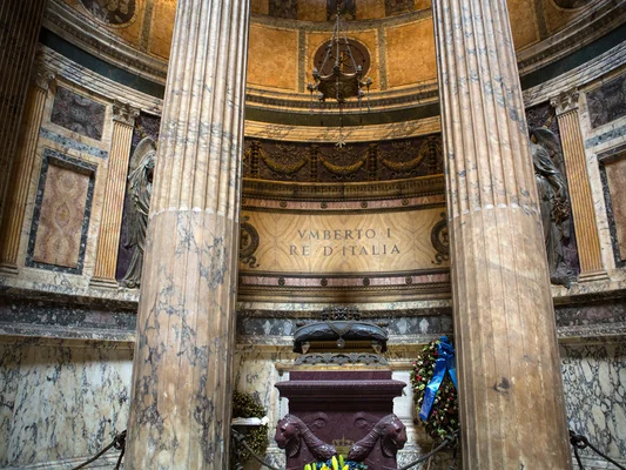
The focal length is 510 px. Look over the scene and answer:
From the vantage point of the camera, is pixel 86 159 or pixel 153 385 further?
pixel 86 159

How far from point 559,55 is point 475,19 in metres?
3.98

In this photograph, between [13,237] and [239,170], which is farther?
[13,237]

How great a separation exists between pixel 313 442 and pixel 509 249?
285cm

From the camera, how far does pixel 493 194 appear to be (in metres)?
4.84

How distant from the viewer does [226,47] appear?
580 centimetres

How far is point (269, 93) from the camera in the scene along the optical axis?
11.2 m

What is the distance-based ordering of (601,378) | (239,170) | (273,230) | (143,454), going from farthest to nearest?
(273,230) > (601,378) > (239,170) > (143,454)

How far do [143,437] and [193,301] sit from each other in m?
1.23

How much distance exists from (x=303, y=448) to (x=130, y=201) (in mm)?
5087

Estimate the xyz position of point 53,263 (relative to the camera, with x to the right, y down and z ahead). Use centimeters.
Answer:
(-379, 42, 759)

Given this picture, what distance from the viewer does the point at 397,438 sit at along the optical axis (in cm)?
546

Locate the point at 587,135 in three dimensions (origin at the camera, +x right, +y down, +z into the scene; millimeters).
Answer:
(4358, -1573, 8021)

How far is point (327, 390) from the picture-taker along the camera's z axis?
5763 mm

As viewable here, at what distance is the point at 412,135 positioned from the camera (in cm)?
1083

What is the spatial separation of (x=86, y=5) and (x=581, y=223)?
882 cm

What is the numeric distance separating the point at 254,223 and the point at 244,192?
0.68m

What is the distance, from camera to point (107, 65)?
28.7 ft

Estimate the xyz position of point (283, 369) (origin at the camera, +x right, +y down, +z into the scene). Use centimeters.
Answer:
(-53, 244, 930)

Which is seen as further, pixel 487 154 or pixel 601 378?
pixel 601 378

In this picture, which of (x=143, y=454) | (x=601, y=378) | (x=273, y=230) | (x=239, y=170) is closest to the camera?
(x=143, y=454)

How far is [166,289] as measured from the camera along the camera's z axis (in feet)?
15.8

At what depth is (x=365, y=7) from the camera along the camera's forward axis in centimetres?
1186
